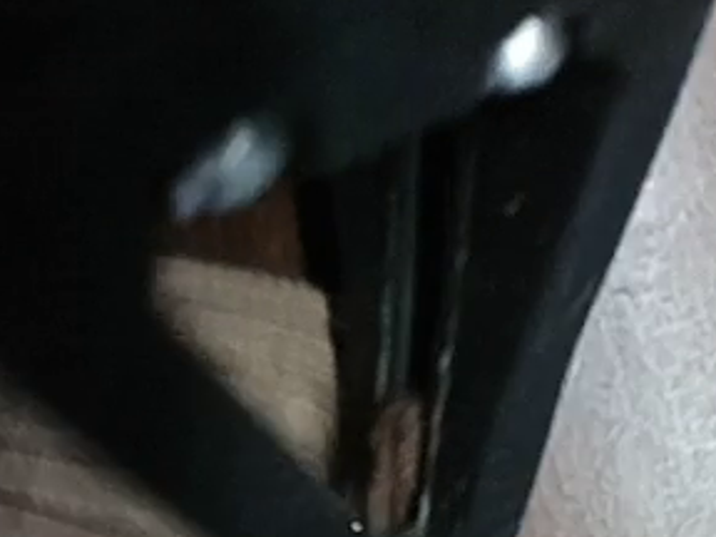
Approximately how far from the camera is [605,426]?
3.90 inches

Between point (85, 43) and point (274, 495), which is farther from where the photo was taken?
point (274, 495)

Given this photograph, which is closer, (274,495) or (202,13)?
(202,13)

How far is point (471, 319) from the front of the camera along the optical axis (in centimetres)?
7.1

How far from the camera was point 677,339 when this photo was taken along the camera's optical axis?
100 millimetres

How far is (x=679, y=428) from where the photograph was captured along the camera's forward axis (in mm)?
99

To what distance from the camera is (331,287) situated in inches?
3.73

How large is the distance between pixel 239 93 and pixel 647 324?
3.01 inches

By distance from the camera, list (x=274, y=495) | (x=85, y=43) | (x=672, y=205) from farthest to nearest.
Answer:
(x=672, y=205) > (x=274, y=495) > (x=85, y=43)

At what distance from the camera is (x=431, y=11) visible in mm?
42

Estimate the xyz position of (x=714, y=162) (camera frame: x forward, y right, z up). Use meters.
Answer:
(0.102, 0.046, 0.014)

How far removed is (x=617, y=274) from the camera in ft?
0.331

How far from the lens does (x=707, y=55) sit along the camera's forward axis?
103mm

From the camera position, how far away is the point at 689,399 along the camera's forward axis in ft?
0.325

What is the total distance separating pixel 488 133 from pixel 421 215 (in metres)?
0.015

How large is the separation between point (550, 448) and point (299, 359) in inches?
1.29

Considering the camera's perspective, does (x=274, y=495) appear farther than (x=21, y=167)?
Yes

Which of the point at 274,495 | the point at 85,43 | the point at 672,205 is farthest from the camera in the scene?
the point at 672,205

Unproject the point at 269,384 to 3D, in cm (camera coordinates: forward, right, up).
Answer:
(9.4, -1.0, -1.3)

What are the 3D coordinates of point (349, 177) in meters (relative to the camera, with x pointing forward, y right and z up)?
(0.087, -0.001, 0.009)

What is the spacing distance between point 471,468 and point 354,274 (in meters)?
0.025
